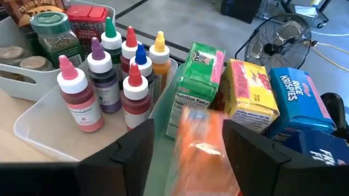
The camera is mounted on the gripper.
What's the forward offset of the yellow box near (251, 92) from the fingertips along the tool axis? Use inches. 2.3in
Please report the left/right offset of the green packet near (199, 71) from the gripper. Use inches. 0.6in to the right
what sideways move puts the gripper in line with the blue box near (297, 92)? Use inches. 4.3in to the right
From the wrist cam's point of view, where is the yellow box near (251, 92) relative to the gripper's aim, horizontally and vertically? Use inches. 2.4in to the right, 0.1in up
How far in front of the end effector tip, along its axis, is the green packet near (199, 71)? Use inches. 3.1in
From the camera, how far is the blue box near (297, 92)? Use inches. 6.6in
